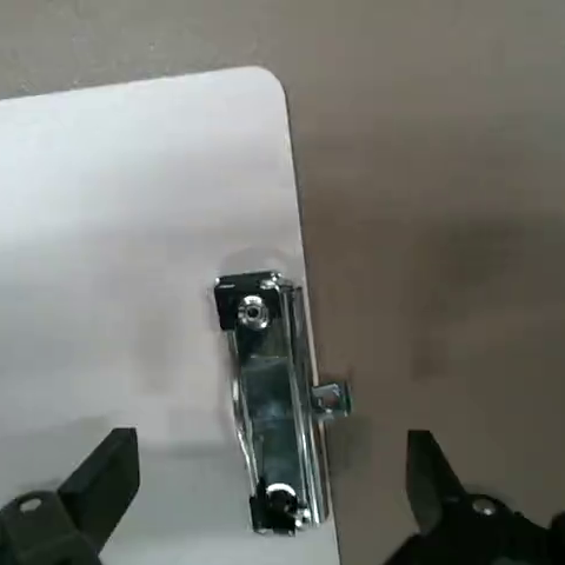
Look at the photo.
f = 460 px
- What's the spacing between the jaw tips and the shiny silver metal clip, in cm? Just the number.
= 1.3
